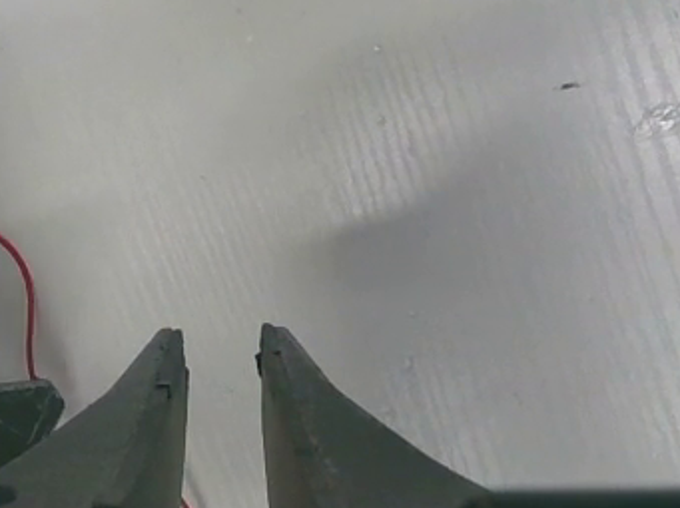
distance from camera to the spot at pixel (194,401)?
Around 9.7in.

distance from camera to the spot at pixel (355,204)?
Around 9.0in.

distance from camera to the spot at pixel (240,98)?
Around 9.1in.

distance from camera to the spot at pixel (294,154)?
Around 9.0in.

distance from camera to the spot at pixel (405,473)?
Around 3.2in.

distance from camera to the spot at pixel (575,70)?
Around 8.3in.

